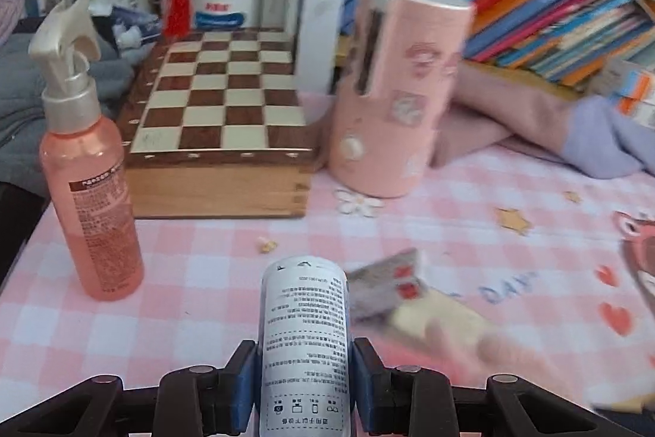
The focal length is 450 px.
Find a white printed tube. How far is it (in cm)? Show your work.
Pixel: (306, 355)
Opposite edges: (260, 363), (348, 363)
Apparent size = 348 - 260 = 88 px
True size ≈ 2.6 cm
Distance = focal length · true size / apparent size = 450 · 2.6 / 88 = 13.3 cm
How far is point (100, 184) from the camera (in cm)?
19.7
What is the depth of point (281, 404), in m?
0.12
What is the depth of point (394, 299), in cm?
24.3
